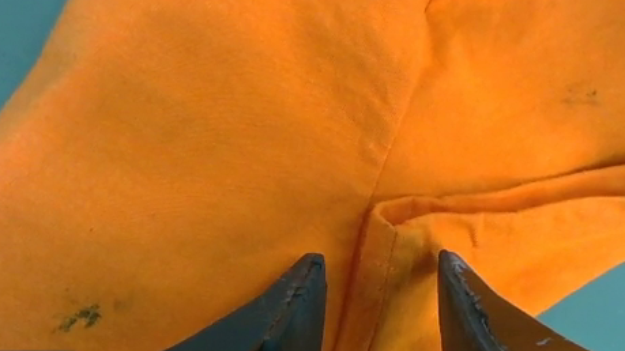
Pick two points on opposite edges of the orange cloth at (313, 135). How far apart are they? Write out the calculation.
Real size ~ 17.9 cm
Edge pixels: (63, 15), (601, 273)
Size in pixels = sqrt((601 - 63)**2 + (273 - 15)**2) = 597 px
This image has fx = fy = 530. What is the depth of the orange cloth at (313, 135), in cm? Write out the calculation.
Depth = focal length * real size / size in pixels = 530 * 17.9 / 597 = 15.9 cm
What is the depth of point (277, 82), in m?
0.15
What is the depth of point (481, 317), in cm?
9.7
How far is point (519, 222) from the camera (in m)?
0.16
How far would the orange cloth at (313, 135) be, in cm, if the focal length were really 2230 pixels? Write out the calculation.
Depth = focal length * real size / size in pixels = 2230 * 17.9 / 597 = 66.9 cm
